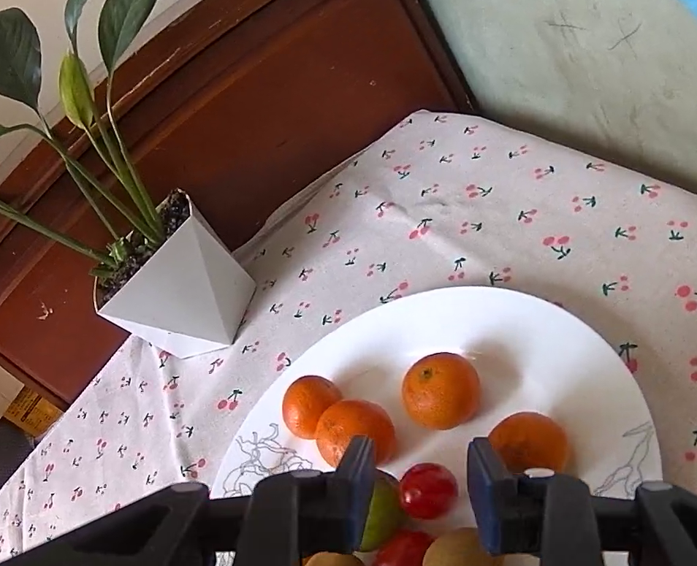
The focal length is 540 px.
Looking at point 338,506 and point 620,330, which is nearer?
point 338,506

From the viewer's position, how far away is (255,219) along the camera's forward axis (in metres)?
0.429

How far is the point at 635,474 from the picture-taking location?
149 millimetres

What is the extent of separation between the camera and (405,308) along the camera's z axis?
26.1 centimetres

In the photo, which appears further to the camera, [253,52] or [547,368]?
[253,52]

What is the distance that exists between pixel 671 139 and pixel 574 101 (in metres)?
0.082

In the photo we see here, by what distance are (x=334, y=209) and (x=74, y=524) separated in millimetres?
298

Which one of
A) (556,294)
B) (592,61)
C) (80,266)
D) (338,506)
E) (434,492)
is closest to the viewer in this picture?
(338,506)

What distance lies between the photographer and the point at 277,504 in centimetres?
8.2

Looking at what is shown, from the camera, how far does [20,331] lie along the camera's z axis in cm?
38.7

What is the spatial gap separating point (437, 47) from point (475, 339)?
0.941 ft

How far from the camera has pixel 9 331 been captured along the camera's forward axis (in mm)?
383

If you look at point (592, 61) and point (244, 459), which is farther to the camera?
point (592, 61)

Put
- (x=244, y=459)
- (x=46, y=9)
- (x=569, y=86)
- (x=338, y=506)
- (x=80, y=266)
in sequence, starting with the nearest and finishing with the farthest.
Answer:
(x=338, y=506) < (x=244, y=459) < (x=569, y=86) < (x=80, y=266) < (x=46, y=9)

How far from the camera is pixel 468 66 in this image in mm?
421

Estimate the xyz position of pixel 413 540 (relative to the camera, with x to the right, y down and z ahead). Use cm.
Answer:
(2.1, 9.0, 17.4)

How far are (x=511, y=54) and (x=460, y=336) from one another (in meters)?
0.230

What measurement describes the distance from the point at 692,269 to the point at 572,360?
0.227ft

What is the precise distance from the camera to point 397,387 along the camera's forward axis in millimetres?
244

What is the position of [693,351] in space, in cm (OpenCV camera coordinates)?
(13.0, 2.5, 17.5)

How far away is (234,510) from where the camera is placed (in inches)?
3.48

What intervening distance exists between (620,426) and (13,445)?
665 millimetres

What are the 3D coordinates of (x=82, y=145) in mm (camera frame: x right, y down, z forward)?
(-183, -95, 334)
